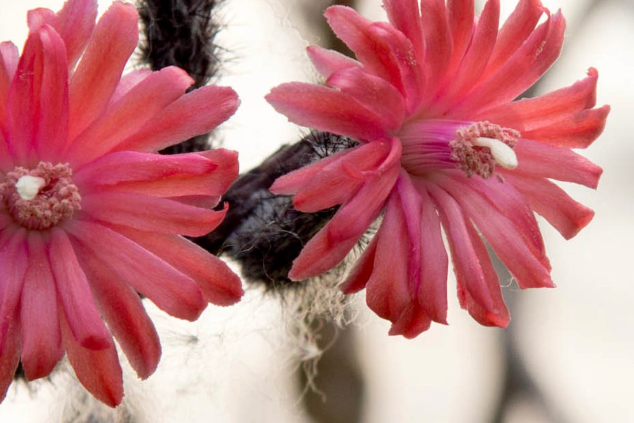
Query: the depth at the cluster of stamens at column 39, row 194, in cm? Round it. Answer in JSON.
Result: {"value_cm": 14}
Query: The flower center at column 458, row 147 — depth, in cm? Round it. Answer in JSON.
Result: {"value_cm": 15}
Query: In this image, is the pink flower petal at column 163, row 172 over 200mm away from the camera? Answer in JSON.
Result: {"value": false}
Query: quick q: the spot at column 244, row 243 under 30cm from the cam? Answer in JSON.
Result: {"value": true}
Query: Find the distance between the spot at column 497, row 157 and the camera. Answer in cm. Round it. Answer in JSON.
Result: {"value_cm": 14}
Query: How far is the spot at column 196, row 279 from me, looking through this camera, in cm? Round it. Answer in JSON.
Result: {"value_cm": 14}
